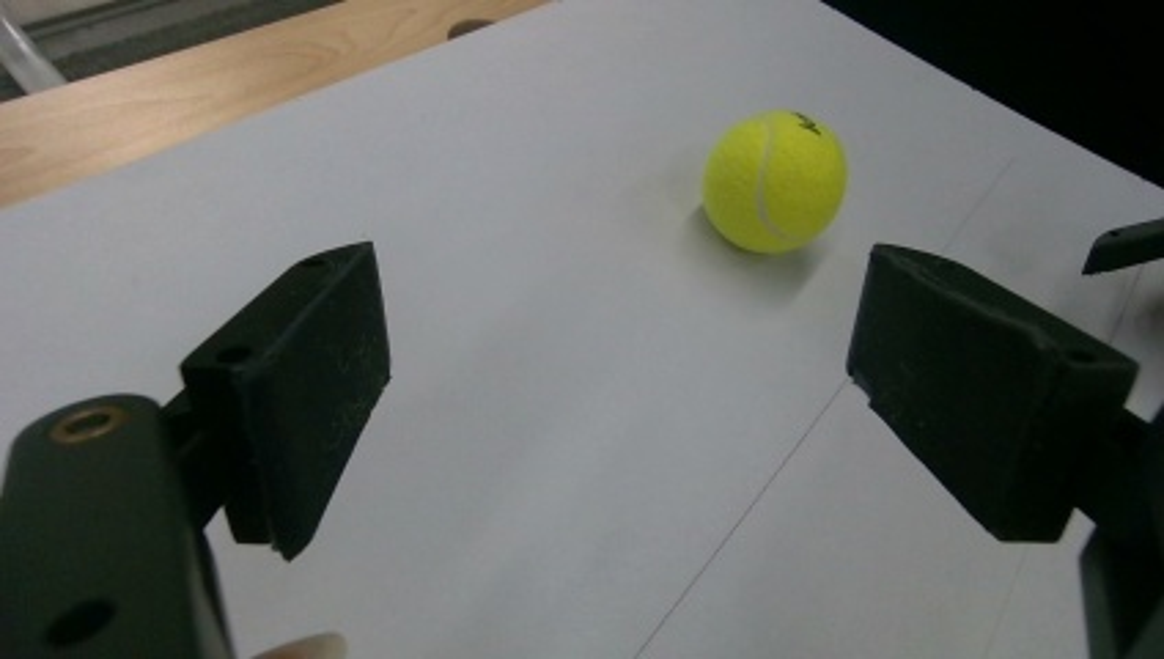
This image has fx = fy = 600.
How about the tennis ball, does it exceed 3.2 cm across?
yes
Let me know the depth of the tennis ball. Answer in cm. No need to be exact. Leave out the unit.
26
